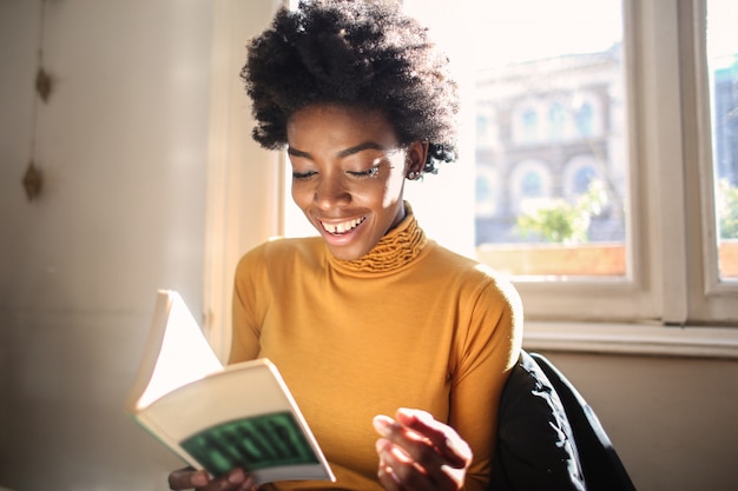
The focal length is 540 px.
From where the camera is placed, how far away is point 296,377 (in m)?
0.95

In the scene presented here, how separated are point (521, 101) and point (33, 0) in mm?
1579

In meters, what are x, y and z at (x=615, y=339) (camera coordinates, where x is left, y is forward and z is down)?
(-0.55, 1.20, 0.21)

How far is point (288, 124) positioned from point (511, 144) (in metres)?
1.51

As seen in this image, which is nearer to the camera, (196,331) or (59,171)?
(196,331)

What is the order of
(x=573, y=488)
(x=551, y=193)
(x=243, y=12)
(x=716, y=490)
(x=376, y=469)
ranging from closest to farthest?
(x=573, y=488), (x=376, y=469), (x=716, y=490), (x=243, y=12), (x=551, y=193)

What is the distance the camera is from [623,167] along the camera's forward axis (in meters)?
1.44

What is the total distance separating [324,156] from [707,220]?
0.89 metres

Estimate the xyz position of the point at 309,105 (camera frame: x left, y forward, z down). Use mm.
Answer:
(95, 859, -224)

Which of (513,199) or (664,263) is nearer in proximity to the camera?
(664,263)

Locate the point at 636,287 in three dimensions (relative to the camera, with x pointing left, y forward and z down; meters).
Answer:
(-0.63, 1.27, 0.10)

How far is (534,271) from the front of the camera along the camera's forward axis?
161 centimetres

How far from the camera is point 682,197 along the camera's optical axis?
3.93 feet

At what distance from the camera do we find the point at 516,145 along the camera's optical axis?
2.18m

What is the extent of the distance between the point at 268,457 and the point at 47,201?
134 centimetres

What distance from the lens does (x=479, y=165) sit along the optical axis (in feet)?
6.48

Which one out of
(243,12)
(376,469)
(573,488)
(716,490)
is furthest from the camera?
(243,12)

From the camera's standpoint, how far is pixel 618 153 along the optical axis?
1521 millimetres

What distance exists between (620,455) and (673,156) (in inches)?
27.0

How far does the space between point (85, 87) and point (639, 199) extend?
5.14 ft

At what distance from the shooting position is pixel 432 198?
4.61 feet

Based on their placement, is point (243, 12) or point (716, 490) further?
point (243, 12)

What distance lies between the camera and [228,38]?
1.43 m
